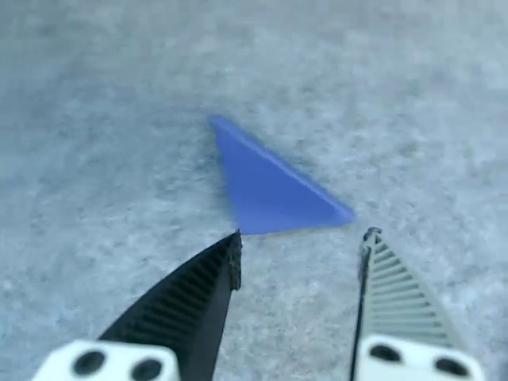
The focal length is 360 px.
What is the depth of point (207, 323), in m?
0.096
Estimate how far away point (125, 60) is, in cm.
12.2
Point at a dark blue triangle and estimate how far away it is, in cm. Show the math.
Position in the image: (270, 191)
Edges: (238, 228), (286, 162)
Span in the image = √((286 - 238)² + (228 - 162)²) = 82 px
Real span ≈ 3.3 cm
Depth = focal length × real span / span in the image = 360 × 3.3 / 82 = 14.5 cm
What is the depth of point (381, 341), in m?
0.077
